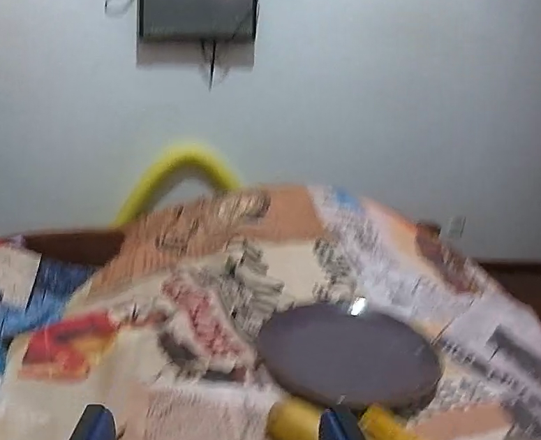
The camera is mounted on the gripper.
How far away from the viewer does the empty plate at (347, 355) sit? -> 43 cm from the camera.
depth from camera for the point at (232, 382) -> Roughly 36 cm.
